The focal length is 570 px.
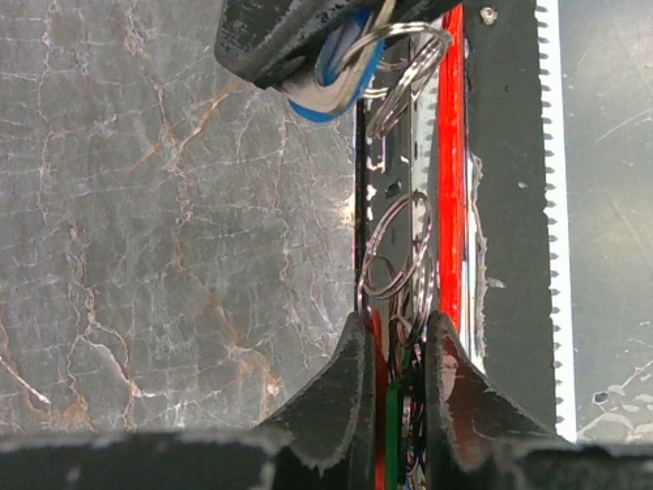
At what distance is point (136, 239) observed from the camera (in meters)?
0.30

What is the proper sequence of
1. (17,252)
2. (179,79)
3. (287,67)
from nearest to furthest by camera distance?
1. (287,67)
2. (17,252)
3. (179,79)

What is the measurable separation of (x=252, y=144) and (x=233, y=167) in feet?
0.06

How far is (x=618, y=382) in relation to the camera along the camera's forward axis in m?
0.32

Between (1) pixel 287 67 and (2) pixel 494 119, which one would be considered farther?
(2) pixel 494 119

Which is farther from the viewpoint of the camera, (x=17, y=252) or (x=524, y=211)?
(x=524, y=211)

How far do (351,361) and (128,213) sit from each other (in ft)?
0.74

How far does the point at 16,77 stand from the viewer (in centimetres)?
30.8

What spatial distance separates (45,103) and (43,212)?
5.6 cm

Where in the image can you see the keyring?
(397,258)

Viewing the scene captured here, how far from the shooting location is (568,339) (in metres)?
0.32

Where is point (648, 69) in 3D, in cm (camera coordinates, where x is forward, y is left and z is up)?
(35.7, -21.9, 12.0)

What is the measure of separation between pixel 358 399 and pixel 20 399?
0.25m

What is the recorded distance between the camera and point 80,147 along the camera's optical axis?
30.7cm

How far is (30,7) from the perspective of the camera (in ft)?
1.03

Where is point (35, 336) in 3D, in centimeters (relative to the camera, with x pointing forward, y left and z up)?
(29.2, 13.7, -4.4)

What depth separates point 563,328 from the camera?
322mm

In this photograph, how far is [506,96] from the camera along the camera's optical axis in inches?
13.36
